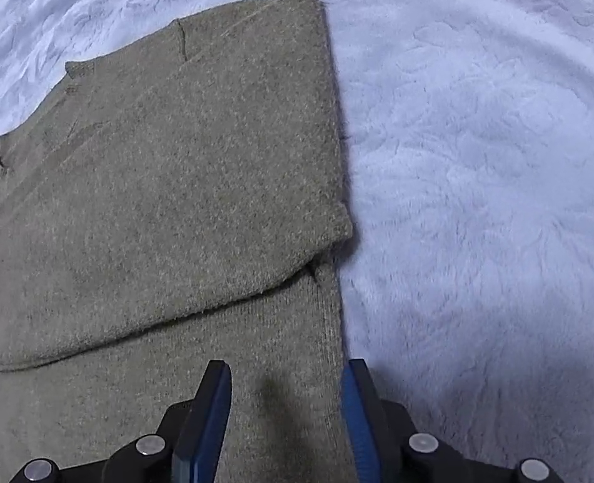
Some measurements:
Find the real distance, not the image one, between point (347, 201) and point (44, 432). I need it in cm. Approximately 20.5 centimetres.
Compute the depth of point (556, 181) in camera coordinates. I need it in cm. Point (556, 181) sits about 12.4 centimetres away.
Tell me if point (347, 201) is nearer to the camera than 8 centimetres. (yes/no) No
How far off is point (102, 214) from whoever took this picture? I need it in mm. 175 millimetres, roughly.
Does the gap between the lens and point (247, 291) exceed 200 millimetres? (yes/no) No
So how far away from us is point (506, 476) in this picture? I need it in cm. Roughly 6.4 centimetres from the viewpoint.
